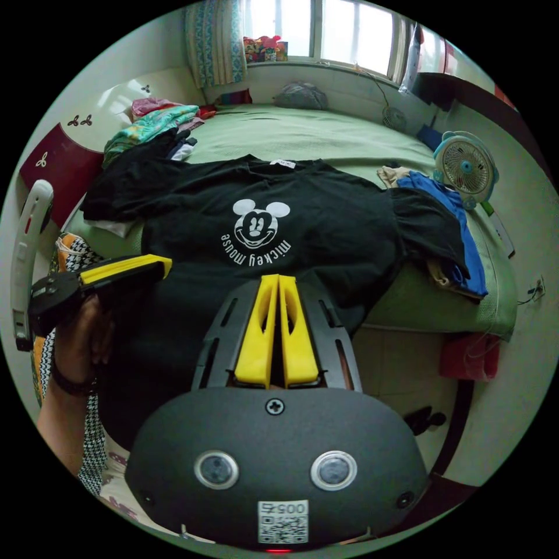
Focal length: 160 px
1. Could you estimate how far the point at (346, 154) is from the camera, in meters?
0.402
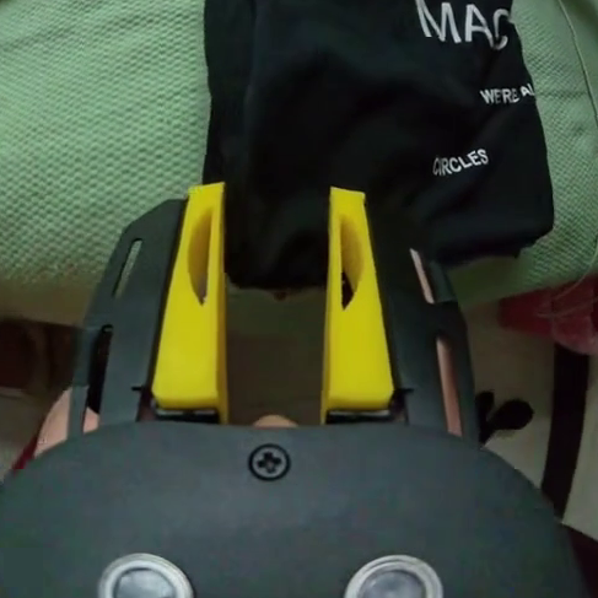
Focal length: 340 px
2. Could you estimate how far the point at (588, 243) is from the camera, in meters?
0.324
